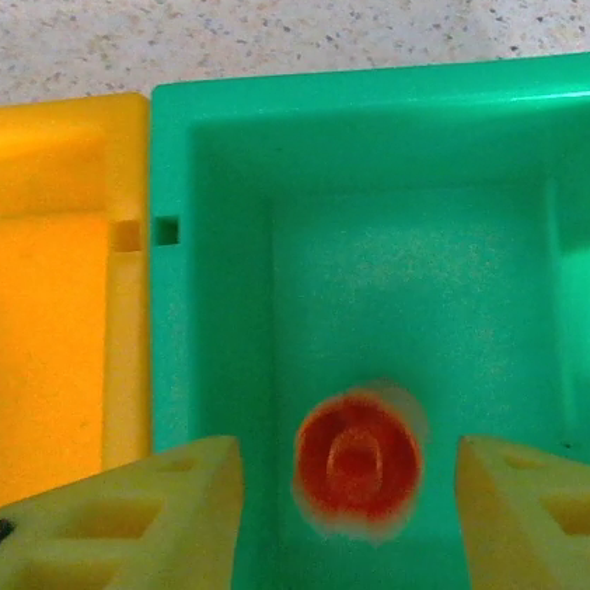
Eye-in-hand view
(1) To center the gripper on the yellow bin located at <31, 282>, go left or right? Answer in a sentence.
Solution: To line up with the yellow bin located at <31, 282>, the gripper must shift left.
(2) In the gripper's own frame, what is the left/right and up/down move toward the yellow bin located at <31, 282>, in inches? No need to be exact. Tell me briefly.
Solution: Shift 5 inches left and 1 inch down.
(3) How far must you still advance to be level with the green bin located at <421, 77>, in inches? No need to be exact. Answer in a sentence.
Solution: For the fingertips to be even with the green bin located at <421, 77>, the arm must advance 2 inches.
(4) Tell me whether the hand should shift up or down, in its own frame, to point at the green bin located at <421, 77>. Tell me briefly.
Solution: It's up in the gripper's frame.
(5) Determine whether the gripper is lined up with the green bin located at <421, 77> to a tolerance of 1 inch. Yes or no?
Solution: no
